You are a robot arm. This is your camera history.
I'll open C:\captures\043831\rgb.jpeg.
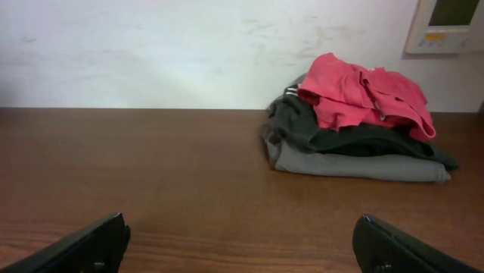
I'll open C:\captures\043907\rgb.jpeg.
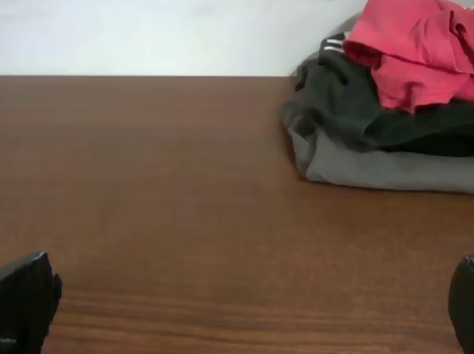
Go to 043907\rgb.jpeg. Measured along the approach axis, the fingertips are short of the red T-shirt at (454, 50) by 31.7 cm.
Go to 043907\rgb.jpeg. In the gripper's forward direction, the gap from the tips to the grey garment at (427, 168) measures 25.8 cm.
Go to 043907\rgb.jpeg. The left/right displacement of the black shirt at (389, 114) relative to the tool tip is 12.3 cm to the right.
